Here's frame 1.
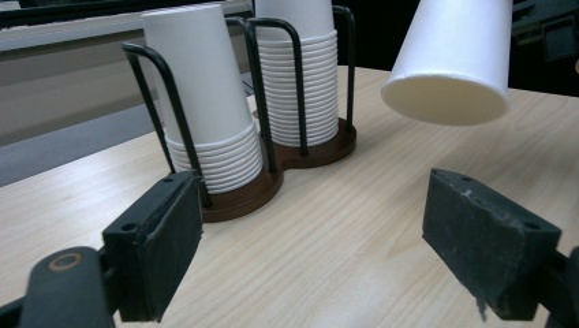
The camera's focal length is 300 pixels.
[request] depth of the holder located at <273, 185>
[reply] Its depth is about 24.2 cm.
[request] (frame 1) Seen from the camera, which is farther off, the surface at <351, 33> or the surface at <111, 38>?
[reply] the surface at <111, 38>
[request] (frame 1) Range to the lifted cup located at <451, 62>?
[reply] Looks like 16.8 cm.
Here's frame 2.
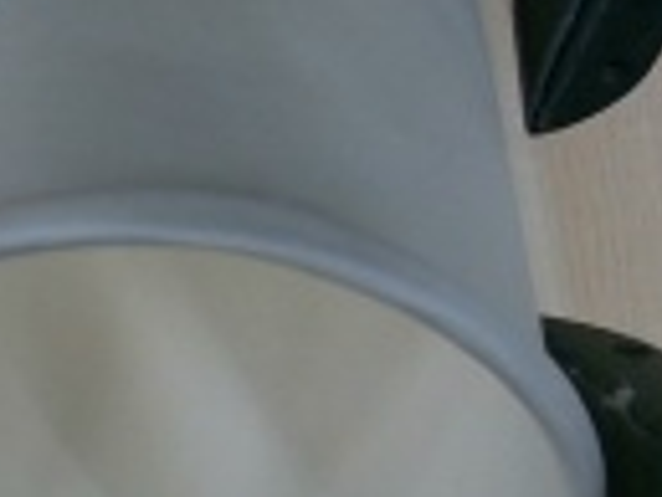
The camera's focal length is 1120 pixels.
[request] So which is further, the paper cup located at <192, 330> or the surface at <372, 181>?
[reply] The paper cup located at <192, 330>, I'd say.
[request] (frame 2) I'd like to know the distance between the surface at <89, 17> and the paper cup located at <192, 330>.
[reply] That's roughly 4.1 cm.
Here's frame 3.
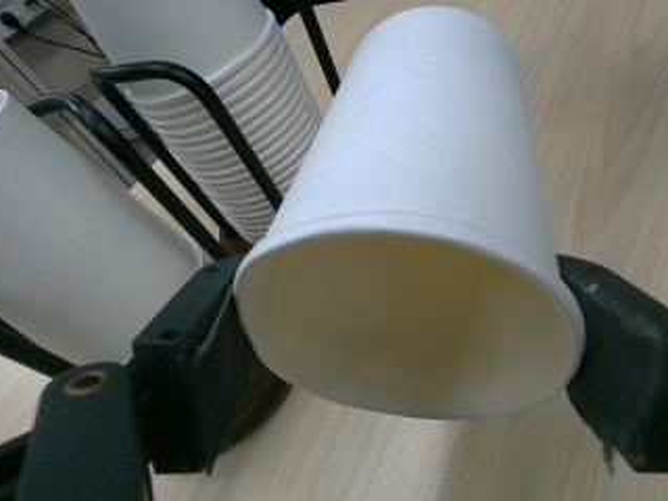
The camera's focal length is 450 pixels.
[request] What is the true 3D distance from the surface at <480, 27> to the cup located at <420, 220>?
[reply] Best guess: 6.7 cm.
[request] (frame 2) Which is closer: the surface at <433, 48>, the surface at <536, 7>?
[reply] Pretty sure it's the surface at <433, 48>.
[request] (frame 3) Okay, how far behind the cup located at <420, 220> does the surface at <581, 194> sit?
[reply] I'd say 15.3 cm.
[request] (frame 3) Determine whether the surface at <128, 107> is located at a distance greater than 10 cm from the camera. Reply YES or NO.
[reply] YES
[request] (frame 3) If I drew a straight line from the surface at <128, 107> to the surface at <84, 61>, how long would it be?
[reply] Roughly 145.8 cm in a straight line.
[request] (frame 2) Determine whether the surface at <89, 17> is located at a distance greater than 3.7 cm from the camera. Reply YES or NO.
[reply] YES
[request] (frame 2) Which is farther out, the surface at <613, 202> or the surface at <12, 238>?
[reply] I think the surface at <613, 202>.
